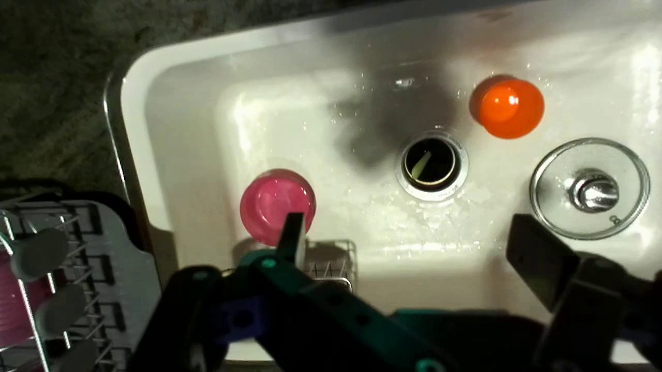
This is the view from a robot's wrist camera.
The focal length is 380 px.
**Question:** Could you estimate how far the orange cup at (512,109) is from the camera?
**Answer:** 47.8 centimeters.

**Question:** I'm wondering how far the dark drain at (432,195) is from the pink bowl at (276,204).
**Answer:** 25.9 centimeters.

**Question:** From the camera, how far is the spot at pixel (604,284)?
**Answer:** 10.6 centimeters.

